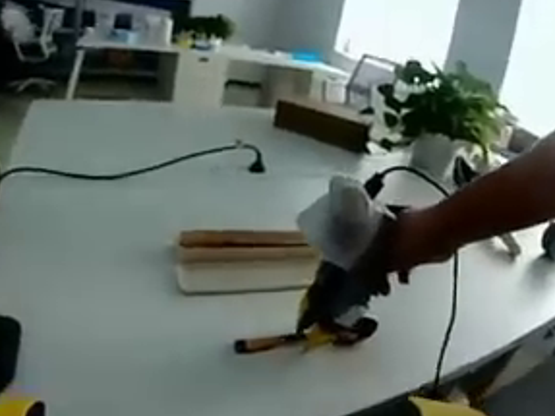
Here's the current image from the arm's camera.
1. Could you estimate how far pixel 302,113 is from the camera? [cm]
approximately 124.9 centimetres
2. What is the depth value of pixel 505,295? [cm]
approximately 66.5 centimetres
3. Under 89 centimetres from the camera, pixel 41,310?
yes
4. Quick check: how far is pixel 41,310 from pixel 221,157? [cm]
approximately 61.0 centimetres
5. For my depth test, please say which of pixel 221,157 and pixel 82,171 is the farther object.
pixel 221,157
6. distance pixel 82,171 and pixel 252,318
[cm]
approximately 48.2 centimetres
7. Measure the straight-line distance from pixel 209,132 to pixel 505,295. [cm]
approximately 83.9 centimetres
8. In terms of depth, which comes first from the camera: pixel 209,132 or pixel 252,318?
pixel 252,318
